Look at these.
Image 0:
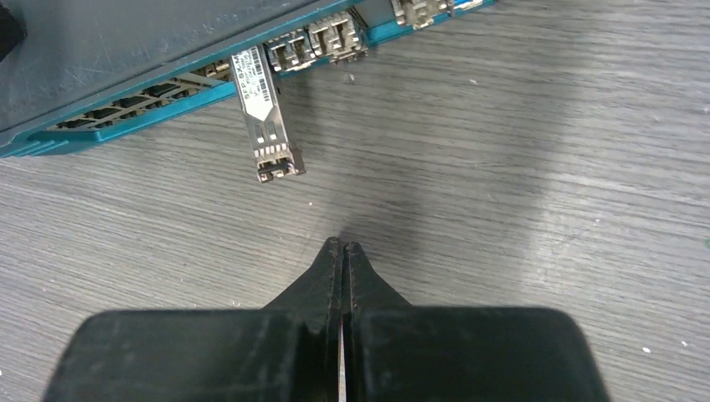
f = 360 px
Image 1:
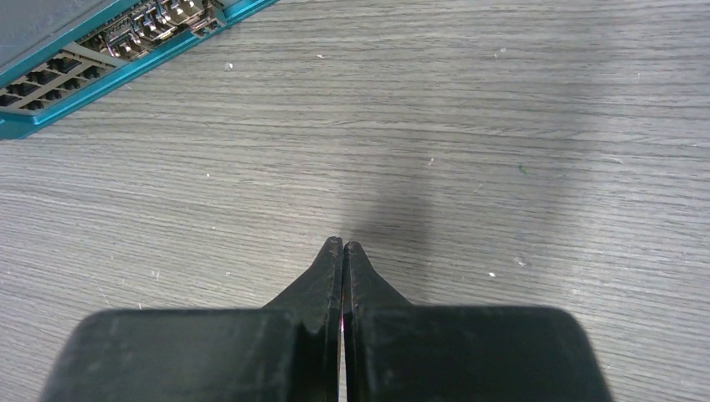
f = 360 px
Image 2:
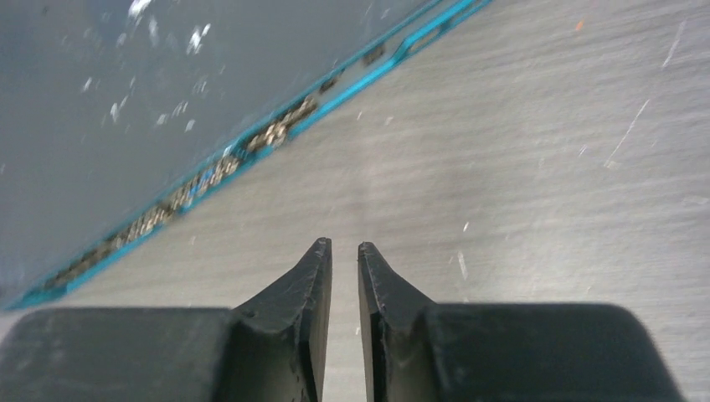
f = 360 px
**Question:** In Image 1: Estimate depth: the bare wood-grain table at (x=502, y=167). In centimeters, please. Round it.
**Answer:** 14 centimeters

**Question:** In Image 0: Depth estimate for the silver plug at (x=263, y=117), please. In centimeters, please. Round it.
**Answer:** 12 centimeters

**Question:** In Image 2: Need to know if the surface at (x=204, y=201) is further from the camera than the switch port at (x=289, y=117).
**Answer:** yes

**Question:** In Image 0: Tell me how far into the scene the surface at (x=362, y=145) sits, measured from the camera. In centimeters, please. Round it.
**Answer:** 14 centimeters

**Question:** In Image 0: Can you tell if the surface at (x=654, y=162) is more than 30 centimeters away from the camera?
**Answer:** no

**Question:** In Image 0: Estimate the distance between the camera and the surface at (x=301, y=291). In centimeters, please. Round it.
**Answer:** 9 centimeters

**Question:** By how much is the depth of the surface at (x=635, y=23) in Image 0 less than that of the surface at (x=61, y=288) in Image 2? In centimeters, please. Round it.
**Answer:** 18 centimeters

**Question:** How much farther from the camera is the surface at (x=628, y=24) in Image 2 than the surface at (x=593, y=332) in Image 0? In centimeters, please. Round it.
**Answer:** 9 centimeters

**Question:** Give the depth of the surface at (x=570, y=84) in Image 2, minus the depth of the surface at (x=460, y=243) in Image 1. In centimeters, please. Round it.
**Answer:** 8 centimeters

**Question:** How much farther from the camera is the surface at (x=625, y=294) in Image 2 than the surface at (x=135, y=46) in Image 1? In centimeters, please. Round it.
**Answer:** 7 centimeters

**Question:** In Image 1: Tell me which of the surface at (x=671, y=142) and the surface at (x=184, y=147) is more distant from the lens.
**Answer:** the surface at (x=184, y=147)

